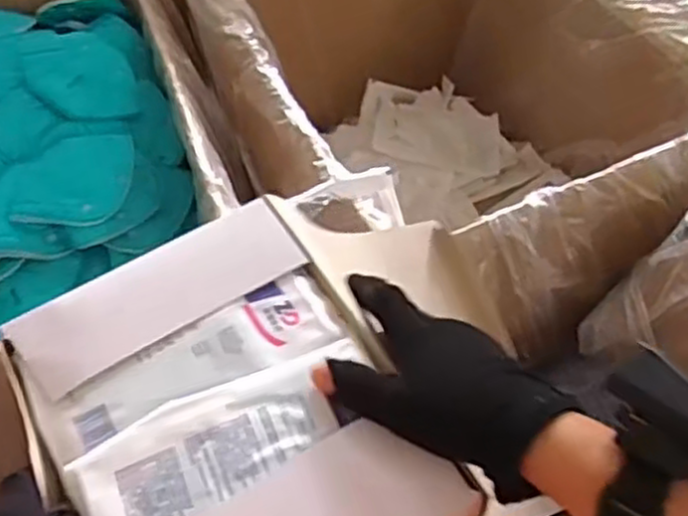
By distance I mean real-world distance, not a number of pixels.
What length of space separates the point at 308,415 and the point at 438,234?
9.36 inches

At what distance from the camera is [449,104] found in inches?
44.08

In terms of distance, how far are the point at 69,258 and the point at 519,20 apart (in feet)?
2.04

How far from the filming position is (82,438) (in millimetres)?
447

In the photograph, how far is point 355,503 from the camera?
409mm

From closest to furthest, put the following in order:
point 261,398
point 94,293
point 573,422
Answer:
point 573,422 → point 261,398 → point 94,293

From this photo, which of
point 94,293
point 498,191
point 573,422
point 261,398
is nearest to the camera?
point 573,422

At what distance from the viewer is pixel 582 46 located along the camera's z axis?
869 mm

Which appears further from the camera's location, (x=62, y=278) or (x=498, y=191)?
(x=498, y=191)

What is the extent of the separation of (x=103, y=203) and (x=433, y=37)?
0.60 metres

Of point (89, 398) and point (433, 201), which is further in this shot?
point (433, 201)

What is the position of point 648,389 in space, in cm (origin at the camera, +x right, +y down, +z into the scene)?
(14.4, 6.1, 34.4)

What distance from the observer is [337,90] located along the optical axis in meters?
1.14

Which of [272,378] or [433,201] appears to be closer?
[272,378]

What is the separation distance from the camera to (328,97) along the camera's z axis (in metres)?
1.13

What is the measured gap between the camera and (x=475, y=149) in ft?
3.47

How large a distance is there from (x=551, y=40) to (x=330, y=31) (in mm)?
328

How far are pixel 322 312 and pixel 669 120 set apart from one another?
1.668 feet

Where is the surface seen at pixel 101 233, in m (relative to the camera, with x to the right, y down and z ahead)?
(-0.239, -0.026, 0.766)

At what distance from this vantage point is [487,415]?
390 mm

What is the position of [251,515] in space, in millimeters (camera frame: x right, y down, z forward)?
(-48, 136, 409)

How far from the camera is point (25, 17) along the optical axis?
888 mm

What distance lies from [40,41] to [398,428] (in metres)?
0.64
